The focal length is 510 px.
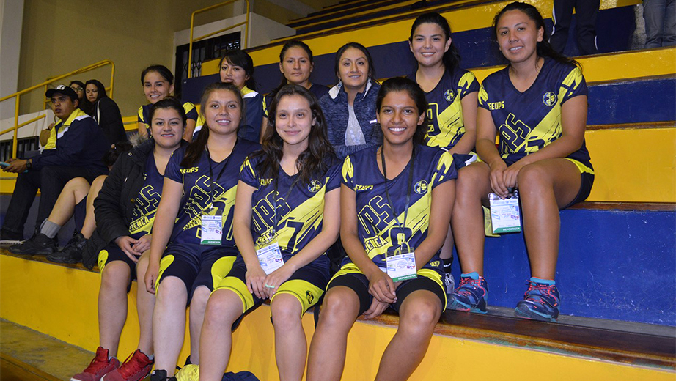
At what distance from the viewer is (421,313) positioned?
147 centimetres

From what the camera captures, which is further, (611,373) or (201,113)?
(201,113)

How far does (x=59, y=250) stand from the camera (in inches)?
127

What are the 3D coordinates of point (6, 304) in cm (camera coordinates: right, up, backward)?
(-217, -75, -331)

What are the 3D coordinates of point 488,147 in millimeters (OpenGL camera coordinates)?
(598, 170, -2006)

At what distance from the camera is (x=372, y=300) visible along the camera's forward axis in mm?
1699

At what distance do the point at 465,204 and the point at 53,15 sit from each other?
7.89 metres

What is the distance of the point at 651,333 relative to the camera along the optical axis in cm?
149

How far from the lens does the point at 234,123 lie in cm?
227

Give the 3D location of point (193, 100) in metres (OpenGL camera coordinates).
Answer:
(-1.72, 1.08, -6.03)

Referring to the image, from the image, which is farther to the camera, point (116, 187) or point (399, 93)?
point (116, 187)

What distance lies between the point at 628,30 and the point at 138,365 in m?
3.74

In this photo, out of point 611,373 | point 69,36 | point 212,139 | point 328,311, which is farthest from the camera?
point 69,36

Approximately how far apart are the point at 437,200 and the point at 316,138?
0.57 metres

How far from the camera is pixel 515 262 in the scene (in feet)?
6.28

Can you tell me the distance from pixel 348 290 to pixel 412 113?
0.69m

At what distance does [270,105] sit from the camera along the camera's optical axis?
2.09 m

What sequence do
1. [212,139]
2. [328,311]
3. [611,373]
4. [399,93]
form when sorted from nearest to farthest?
1. [611,373]
2. [328,311]
3. [399,93]
4. [212,139]

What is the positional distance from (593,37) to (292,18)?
23.5 ft

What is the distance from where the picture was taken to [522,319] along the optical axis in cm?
160

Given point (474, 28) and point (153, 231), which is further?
point (474, 28)

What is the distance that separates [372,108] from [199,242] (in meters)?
1.00

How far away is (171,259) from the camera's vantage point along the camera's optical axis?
2.04 m
